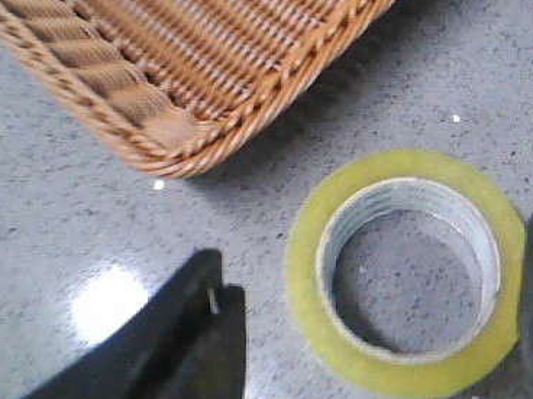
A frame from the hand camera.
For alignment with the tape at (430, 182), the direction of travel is right.
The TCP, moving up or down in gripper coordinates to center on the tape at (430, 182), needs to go 3 in down.
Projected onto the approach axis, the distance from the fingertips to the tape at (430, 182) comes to 8 in.
